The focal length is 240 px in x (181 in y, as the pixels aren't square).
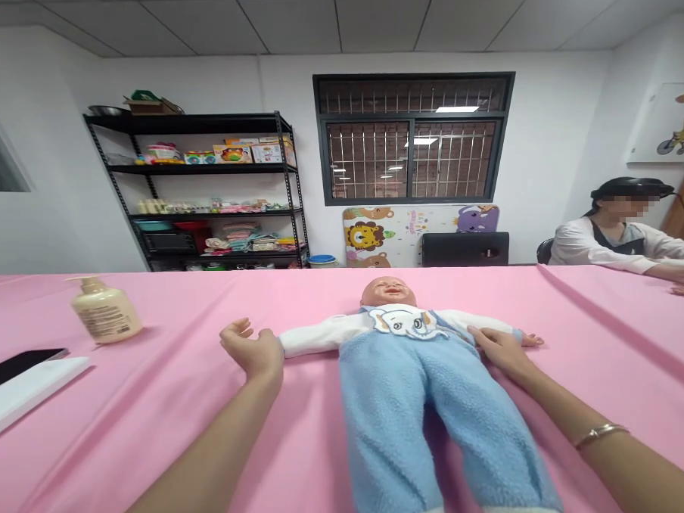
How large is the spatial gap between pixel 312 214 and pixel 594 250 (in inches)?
83.80

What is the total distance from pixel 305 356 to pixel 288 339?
49 mm

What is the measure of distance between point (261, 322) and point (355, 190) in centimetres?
235.8

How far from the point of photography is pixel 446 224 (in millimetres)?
2402

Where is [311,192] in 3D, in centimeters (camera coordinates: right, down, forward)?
(-29.7, -85.9, 248.1)

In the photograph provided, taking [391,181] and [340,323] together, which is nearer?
[340,323]

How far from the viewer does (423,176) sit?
2.673 m

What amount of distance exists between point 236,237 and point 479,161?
2683mm

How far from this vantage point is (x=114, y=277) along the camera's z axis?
1.031 meters

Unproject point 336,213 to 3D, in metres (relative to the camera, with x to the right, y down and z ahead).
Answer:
(-0.040, -0.557, 2.358)

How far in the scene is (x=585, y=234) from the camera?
98.8cm

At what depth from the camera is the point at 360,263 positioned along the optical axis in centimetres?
248.8

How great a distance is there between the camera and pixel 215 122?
1.964 metres

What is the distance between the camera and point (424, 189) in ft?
8.788

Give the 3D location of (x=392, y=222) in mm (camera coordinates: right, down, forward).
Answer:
(506, -447, 2356)

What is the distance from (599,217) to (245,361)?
1.574 metres

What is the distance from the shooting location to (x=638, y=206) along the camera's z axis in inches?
36.81

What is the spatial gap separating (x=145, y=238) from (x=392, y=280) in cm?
296.8

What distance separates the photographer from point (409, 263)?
8.117ft
